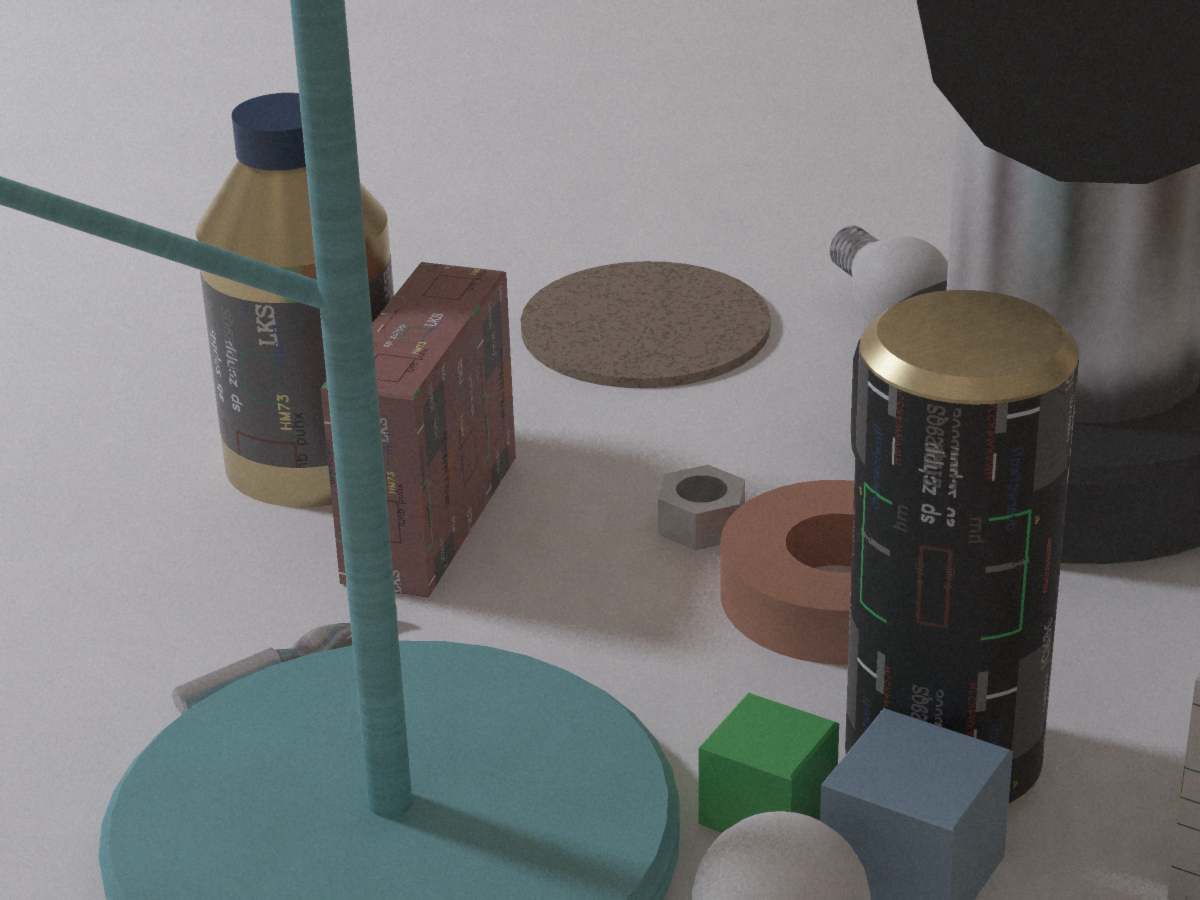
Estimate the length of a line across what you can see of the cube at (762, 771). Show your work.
Real span ≈ 3.4 cm
Endpoints: (698, 750), (820, 790)
Span in pixels = √((820 - 698)² + (790 - 750)²) = 128 px
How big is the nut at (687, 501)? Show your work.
Real span ≈ 2.4 cm
Endpoints: (660, 491), (728, 517)
Span in pixels = √((728 - 660)² + (517 - 491)²) = 73 px
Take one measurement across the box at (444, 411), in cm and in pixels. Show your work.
Real span ≈ 9.4 cm
Endpoints: (437, 264), (452, 559)
Span in pixels = √((452 - 437)² + (559 - 264)²) = 295 px
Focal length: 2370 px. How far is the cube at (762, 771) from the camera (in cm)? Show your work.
Depth = focal length × real span / span in pixels = 2370 × 3.4 / 128 = 63.0 cm
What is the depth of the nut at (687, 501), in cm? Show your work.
Depth = focal length × real span / span in pixels = 2370 × 2.4 / 73 = 77.9 cm
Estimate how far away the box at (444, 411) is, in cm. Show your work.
Depth = focal length × real span / span in pixels = 2370 × 9.4 / 295 = 75.5 cm
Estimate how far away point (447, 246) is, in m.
0.929
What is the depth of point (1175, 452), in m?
0.716
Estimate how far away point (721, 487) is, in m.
0.751
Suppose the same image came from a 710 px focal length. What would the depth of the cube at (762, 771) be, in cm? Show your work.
Depth = focal length × real span / span in pixels = 710 × 3.4 / 128 = 18.9 cm
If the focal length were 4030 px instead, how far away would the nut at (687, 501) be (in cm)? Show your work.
Depth = focal length × real span / span in pixels = 4030 × 2.4 / 73 = 132.5 cm
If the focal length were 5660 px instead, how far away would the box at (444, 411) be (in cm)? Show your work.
Depth = focal length × real span / span in pixels = 5660 × 9.4 / 295 = 180.4 cm
